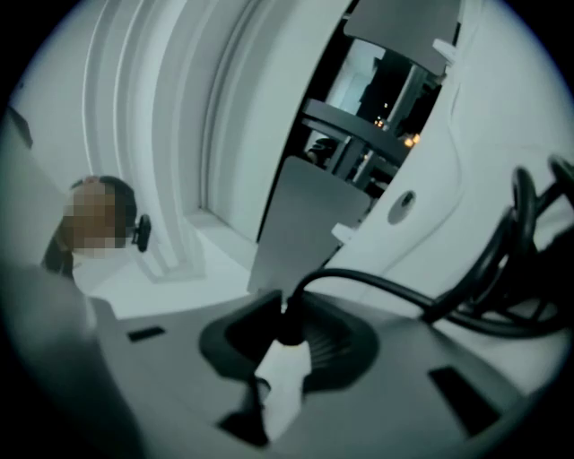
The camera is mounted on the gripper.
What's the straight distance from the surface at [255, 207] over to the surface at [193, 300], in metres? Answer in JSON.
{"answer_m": 1.282}
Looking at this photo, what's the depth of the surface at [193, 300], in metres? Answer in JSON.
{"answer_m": 1.179}
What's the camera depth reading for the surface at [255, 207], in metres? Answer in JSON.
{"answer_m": 0.851}
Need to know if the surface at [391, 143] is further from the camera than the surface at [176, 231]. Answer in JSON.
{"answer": false}
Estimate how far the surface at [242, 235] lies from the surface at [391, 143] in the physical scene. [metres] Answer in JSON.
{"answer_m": 1.078}
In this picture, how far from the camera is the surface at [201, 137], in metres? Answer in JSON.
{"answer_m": 0.724}
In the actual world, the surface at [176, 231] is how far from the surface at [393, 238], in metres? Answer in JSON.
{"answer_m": 1.645}
